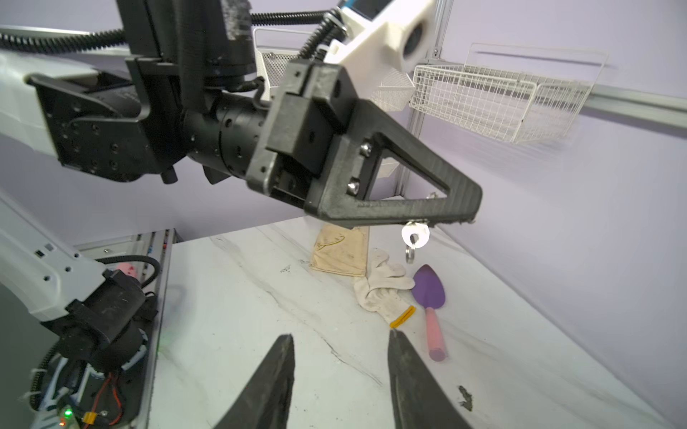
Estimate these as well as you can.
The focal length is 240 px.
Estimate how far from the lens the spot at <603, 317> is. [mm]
The distance from the camera to the spot at <603, 317> is 443 mm.
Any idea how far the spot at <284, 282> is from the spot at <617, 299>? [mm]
Measured point to point, the spot at <284, 282> and the spot at <617, 299> are 617 mm apart.
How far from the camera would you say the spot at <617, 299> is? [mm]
As far as I can tell, the spot at <617, 299> is 422 mm from the camera.
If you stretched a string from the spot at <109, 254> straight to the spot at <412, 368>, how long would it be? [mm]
The Euclidean distance from the spot at <109, 254> to the spot at <412, 368> measures 732 mm.
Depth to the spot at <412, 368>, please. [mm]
In this image, the depth of the spot at <412, 368> is roughly 73 mm.
